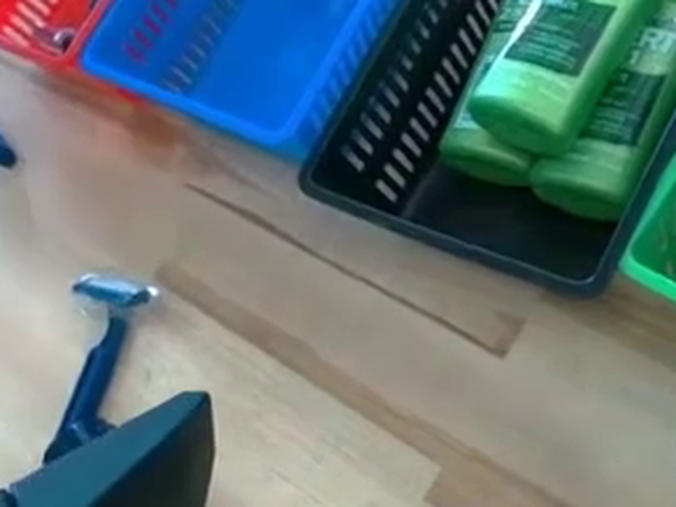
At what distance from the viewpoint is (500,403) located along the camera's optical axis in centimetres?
26.2

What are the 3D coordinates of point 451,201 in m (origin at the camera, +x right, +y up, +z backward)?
(0.045, 0.020, -0.294)

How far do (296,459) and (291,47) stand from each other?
18.3cm

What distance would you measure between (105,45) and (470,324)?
185 mm

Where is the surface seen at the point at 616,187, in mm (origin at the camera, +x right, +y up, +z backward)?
(91, 21, -242)

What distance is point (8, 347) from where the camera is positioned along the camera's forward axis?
0.357 metres

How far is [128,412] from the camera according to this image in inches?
12.55

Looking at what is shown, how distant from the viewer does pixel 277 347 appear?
304mm

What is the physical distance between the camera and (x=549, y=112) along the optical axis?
235mm

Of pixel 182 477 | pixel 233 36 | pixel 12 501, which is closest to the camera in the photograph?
pixel 12 501

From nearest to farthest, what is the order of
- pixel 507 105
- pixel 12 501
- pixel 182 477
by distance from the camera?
pixel 12 501 < pixel 182 477 < pixel 507 105

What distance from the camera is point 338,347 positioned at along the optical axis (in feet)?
0.963

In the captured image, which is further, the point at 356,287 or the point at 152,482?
the point at 356,287

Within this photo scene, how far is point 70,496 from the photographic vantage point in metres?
0.073

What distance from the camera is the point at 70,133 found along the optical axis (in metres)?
0.389

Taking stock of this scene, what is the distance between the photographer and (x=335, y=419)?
283 millimetres

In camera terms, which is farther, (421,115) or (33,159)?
(33,159)

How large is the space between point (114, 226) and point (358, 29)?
0.155 metres

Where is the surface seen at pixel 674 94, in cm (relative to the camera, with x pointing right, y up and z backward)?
(11.3, 5.3, -25.0)

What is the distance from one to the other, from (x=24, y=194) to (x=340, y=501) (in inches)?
8.92

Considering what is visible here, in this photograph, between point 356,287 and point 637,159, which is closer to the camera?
point 637,159

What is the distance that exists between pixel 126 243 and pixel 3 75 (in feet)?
0.468

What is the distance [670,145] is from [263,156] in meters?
0.179
